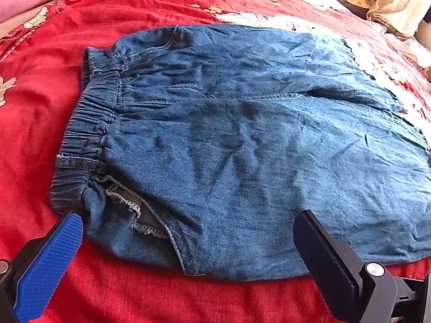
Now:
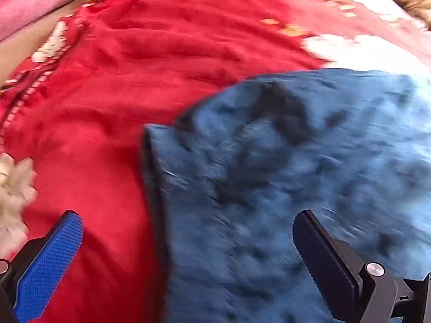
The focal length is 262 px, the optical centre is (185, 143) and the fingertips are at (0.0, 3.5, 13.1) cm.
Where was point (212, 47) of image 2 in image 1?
[140, 15]
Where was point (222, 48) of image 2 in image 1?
[146, 15]
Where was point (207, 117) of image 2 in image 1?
[124, 43]
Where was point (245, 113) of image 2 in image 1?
[151, 45]
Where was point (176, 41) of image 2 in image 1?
[117, 12]
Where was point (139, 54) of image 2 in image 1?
[93, 20]
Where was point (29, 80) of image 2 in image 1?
[20, 34]
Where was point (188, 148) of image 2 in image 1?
[109, 57]
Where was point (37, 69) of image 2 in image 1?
[26, 29]
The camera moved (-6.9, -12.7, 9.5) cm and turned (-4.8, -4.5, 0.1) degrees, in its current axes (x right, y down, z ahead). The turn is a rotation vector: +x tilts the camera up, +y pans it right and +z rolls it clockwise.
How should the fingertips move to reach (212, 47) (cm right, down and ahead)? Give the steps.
In image 1: (140, 15)
Lens distortion: too large to triangulate
Depth ≈ 25.1 cm
Right of the camera ≈ 2.7 cm
Down from the camera ≈ -9.7 cm
Offset = (right, down, depth) − fingertips = (2.7, -9.7, 25.1) − (0.0, 3.5, 13.1) = (2.7, -13.2, 12.0) cm
If I closed now, would that point be between the fingertips? no
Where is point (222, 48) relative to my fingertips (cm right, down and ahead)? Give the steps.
In image 1: (146, 15)
Lens distortion: too large to triangulate
Depth ≈ 25.1 cm
Right of the camera ≈ 3.7 cm
Down from the camera ≈ -9.5 cm
Offset = (right, down, depth) − fingertips = (3.7, -9.5, 25.1) − (0.0, 3.5, 13.1) = (3.7, -13.0, 12.0) cm
If I closed now, would that point be between the fingertips? no
